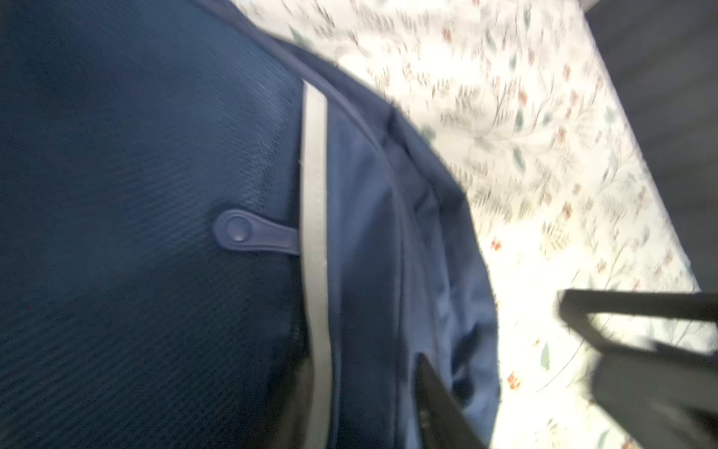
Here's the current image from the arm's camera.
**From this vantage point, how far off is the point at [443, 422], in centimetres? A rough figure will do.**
6 cm

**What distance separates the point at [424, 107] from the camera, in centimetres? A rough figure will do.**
28 cm

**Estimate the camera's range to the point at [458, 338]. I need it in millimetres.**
155 mm

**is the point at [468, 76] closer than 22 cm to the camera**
nope

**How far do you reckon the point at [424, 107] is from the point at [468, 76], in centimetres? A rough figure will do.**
9 cm

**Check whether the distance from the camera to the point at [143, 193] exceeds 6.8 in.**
nope

